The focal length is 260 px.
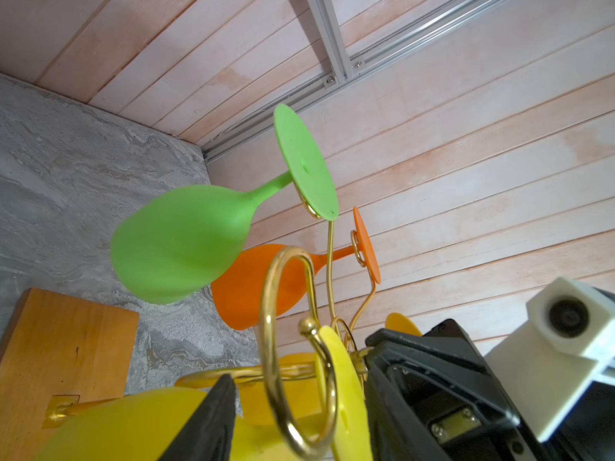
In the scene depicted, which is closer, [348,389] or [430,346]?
[348,389]

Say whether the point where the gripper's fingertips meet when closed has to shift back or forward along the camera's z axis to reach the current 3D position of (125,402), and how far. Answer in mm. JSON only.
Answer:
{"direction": "forward", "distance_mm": 47}

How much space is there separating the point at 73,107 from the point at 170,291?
354mm

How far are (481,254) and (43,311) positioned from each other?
0.690m

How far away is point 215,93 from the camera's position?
51.9cm

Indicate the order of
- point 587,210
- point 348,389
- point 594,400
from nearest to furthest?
point 348,389 → point 594,400 → point 587,210

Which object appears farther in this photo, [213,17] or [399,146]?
[399,146]

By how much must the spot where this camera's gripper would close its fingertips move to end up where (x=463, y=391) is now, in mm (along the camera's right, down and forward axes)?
(93, 33, 56)

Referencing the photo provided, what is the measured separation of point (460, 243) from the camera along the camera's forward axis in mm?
548

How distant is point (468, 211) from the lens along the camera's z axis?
0.540 m

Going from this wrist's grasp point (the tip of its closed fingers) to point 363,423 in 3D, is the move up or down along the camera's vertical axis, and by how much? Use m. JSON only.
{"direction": "down", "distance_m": 0.034}

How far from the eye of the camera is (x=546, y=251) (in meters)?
0.507

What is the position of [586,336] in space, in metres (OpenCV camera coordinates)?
(0.141, 0.050, 0.133)

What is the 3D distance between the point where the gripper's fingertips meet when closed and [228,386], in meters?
0.025

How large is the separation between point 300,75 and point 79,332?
559mm

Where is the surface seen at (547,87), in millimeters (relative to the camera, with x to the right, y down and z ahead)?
(438, -243, 492)

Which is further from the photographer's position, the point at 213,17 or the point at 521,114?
the point at 521,114

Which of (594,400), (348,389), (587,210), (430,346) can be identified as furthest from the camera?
(587,210)

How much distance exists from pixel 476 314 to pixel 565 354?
1.507 feet

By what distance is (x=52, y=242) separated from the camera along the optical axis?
30.2 centimetres

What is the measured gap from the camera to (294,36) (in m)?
0.461

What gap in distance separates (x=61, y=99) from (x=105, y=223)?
0.175 metres

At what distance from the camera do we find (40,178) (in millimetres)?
310

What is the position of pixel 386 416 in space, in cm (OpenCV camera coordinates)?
(2.2, 4.8, 7.1)

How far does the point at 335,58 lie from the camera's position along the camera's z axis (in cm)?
48.0

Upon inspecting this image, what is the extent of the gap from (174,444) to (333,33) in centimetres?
50.0

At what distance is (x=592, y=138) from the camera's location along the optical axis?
479 mm
